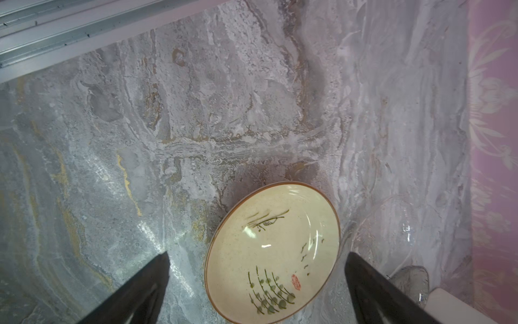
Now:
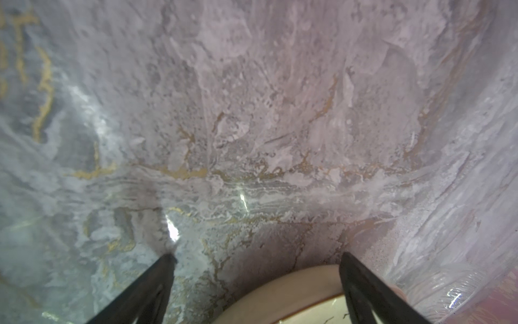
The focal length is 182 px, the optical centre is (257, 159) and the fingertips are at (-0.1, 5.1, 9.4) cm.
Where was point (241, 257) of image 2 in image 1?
[231, 188]
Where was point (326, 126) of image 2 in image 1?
[253, 113]
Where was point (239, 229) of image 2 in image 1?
[227, 168]
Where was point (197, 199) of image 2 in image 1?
[206, 151]
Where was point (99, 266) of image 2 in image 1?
[166, 190]
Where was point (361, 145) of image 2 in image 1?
[274, 119]
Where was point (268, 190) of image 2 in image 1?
[236, 145]
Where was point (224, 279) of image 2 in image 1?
[225, 204]
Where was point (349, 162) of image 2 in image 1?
[271, 128]
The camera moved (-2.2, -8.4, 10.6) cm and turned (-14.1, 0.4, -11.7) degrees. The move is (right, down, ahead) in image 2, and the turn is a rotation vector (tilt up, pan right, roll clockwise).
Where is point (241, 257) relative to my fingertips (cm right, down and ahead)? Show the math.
In image 1: (231, 188)
Lens distortion: small
Corrected for the turn = (231, 188) rotated by (14.1, -0.4, 11.7) degrees = (229, 137)
Disparity in y = 137 - 257 = -120 px
Pixels from centre = 137 - 159 = -22 px
Depth = (focal length * move down - pixels from centre * move ahead) / disparity = (182 * (-8.4) - (-22) * 10.6) / (-120) = (-1528.8 - (-233.2)) / (-120) = -1295.6 / (-120) = 10.8 cm
Right of the camera ≈ -0.9 cm
Down from the camera ≈ 5.5 cm
Offset = (right, down, depth) - fingertips = (-0.9, 5.5, 10.8) - (-0.1, 5.1, 9.4) = (-0.8, 0.4, 1.4) cm
If I closed now, would that point be between the fingertips? maybe
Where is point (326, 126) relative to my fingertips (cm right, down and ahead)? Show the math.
In image 1: (253, 113)
Lens distortion: small, but non-square pixels can throw off triangulation
Depth by eye ≈ 8.5 cm
Right of the camera = (x - centre x) * depth / focal length = (326 - 257) * 8.5 / 182 = 3.2 cm
Down from the camera = (y - centre y) * depth / focal length = (126 - 159) * 8.5 / 182 = -1.5 cm
Offset = (right, down, depth) - fingertips = (3.2, -1.5, 8.5) - (-0.1, 5.1, 9.4) = (3.3, -6.6, -0.9) cm
If I closed now, would that point be between the fingertips? no
